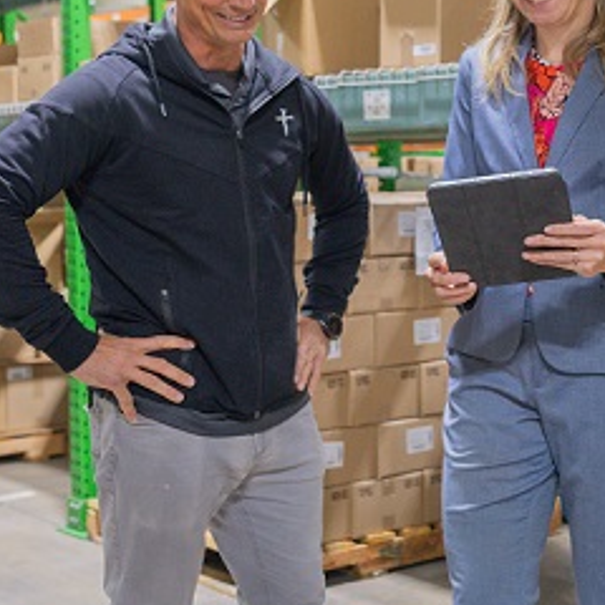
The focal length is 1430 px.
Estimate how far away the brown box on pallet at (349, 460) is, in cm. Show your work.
Edge pixels: (348, 427), (348, 483)
True size ≈ 17.8 cm
Size in pixels = 483 - 427 = 56 px
Distance = focal length × true size / size in pixels = 1430 × 17.8 / 56 = 454.5 cm
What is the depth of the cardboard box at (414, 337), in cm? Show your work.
Edge pixels: (373, 339), (448, 336)
True size ≈ 24.3 cm
Size in pixels = √((448 - 373)² + (339 - 336)²) = 75 px
Distance = focal length × true size / size in pixels = 1430 × 24.3 / 75 = 463.3 cm
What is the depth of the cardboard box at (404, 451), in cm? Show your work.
Edge pixels: (375, 447), (442, 447)
True size ≈ 21.6 cm
Size in pixels = 442 - 375 = 67 px
Distance = focal length × true size / size in pixels = 1430 × 21.6 / 67 = 461.0 cm
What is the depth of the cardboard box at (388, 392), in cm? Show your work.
Edge pixels: (348, 395), (419, 395)
True size ≈ 22.6 cm
Size in pixels = 419 - 348 = 71 px
Distance = focal length × true size / size in pixels = 1430 × 22.6 / 71 = 455.2 cm
